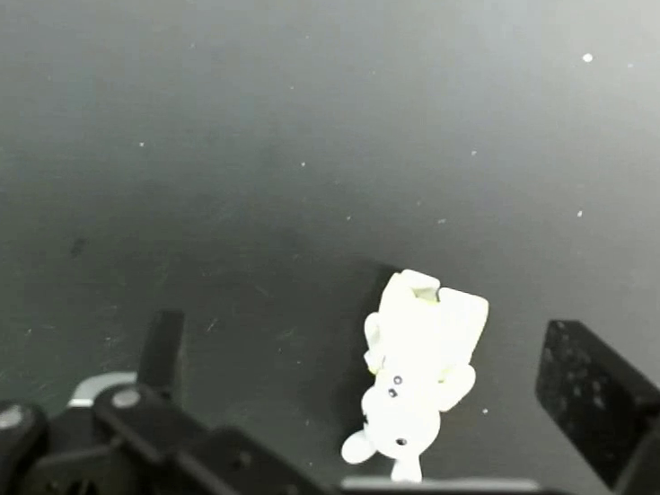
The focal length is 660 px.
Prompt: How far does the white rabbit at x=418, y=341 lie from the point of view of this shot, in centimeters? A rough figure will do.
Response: Approximately 26cm.

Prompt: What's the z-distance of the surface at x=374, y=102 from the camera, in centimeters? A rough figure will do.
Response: 26cm, roughly.

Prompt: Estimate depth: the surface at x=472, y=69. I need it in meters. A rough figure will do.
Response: I'd estimate 0.26m.

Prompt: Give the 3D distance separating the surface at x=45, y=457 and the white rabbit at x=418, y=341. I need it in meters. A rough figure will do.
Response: About 0.18m.

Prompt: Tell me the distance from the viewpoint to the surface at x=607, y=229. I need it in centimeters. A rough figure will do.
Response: Somewhere near 28cm.

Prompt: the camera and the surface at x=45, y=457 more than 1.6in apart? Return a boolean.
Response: true

